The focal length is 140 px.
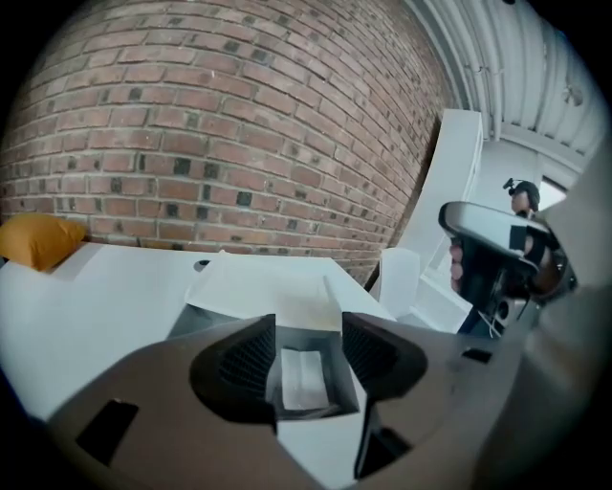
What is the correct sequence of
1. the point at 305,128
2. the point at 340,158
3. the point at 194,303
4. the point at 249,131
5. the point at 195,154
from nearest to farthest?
1. the point at 194,303
2. the point at 195,154
3. the point at 249,131
4. the point at 305,128
5. the point at 340,158

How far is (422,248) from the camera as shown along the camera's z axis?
756mm

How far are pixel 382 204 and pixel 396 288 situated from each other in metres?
0.439

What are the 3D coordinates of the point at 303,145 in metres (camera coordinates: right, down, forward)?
(-0.013, -0.303, 0.390)

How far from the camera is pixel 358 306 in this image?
38.5cm

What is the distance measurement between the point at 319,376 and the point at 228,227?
42.6cm

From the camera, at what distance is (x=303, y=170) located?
432 mm

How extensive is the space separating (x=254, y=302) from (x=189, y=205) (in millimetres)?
325

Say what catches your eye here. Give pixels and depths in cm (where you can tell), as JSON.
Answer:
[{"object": "small package", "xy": [302, 380]}, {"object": "container", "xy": [189, 321], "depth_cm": 16.6}]

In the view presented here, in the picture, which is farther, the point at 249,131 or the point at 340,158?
the point at 340,158

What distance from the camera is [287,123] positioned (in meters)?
0.336

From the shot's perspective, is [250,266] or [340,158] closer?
[250,266]

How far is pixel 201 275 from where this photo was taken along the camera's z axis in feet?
0.674

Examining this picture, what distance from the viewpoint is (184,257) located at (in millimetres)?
324

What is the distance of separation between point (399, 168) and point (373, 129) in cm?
29.8

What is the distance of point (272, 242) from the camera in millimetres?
504

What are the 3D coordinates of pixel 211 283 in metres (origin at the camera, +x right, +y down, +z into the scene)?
(-0.155, 0.063, 0.204)

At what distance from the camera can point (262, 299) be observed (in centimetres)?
22.1
